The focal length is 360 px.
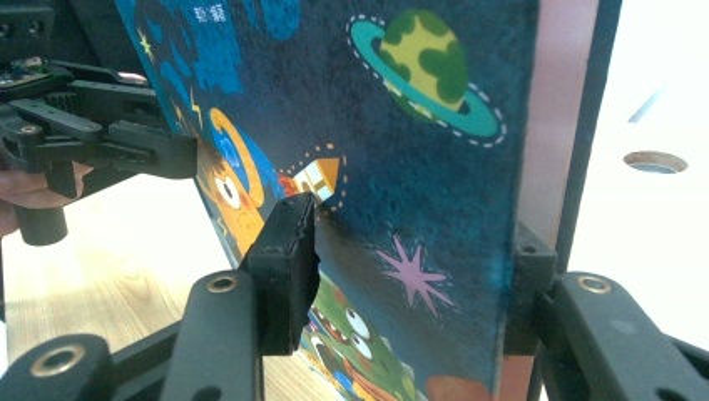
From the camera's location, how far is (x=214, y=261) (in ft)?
1.097

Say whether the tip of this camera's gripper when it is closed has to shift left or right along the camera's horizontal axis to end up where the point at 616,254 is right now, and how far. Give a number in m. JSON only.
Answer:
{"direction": "right", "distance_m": 0.183}

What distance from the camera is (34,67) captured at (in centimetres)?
19.2

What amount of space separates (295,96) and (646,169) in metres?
0.394

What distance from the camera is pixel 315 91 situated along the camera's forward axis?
0.257 feet

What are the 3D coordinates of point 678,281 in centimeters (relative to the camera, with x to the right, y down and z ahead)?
(21.3, 5.3, 23.6)

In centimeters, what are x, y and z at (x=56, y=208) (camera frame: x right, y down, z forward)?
(-18.4, 0.4, 22.3)

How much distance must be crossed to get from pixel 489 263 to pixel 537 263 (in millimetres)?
14

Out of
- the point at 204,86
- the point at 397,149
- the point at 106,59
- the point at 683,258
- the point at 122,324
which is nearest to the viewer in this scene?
the point at 397,149

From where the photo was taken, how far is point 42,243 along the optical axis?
23.1 cm

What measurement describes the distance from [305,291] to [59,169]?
16.6 centimetres

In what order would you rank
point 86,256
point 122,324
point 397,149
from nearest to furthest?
point 397,149
point 122,324
point 86,256

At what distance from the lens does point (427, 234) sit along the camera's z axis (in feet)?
0.230

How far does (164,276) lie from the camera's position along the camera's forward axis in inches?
12.92

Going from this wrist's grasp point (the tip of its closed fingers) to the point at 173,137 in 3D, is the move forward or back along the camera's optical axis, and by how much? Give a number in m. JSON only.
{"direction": "forward", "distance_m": 0.061}

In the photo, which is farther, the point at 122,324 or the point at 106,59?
the point at 106,59

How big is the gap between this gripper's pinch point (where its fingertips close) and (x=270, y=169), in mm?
41

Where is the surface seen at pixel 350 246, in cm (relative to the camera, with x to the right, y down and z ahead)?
(-0.1, 1.2, 9.6)

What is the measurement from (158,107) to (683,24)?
2235 millimetres

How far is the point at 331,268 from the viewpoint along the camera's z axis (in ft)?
0.370

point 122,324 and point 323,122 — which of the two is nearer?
point 323,122

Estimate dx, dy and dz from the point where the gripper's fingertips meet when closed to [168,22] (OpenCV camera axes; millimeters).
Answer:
(-78, -75, 23)

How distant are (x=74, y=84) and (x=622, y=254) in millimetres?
376

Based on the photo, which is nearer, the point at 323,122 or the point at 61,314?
the point at 323,122

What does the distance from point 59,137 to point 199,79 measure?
0.262 feet

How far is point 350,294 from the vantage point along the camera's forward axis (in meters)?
0.108

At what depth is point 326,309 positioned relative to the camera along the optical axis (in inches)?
5.60
